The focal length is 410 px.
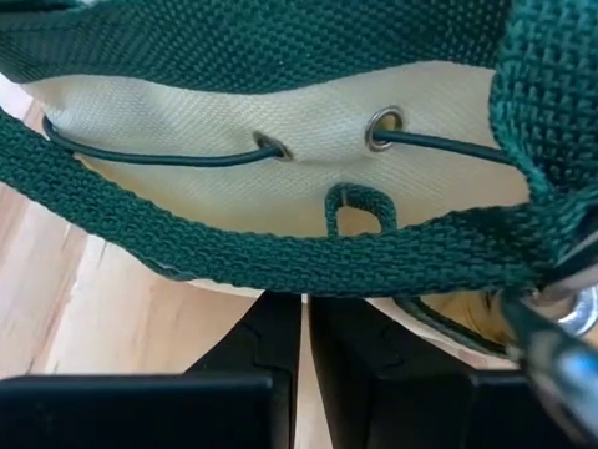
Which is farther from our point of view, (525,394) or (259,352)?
(259,352)

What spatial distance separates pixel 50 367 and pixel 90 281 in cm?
4.2

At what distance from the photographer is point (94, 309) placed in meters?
0.186

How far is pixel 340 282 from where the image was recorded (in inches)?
3.25

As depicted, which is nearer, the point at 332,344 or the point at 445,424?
the point at 445,424

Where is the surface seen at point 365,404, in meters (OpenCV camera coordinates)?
(0.011, 0.030, 0.068)

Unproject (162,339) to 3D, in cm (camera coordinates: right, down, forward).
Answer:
(-6.1, 5.1, 17.7)

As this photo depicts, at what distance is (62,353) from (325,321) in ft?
0.488

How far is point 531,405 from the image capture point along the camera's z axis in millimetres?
37

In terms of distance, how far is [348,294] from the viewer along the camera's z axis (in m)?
0.083

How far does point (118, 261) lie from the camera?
20.0 centimetres

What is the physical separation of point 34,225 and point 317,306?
0.195 metres

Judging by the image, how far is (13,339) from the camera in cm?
18.0

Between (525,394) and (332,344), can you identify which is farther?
(332,344)

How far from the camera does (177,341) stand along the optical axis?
0.177 meters

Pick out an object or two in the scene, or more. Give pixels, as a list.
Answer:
- gardening bag [248,137]
- metal eyelet [383,122]

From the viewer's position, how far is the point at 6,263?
0.664ft
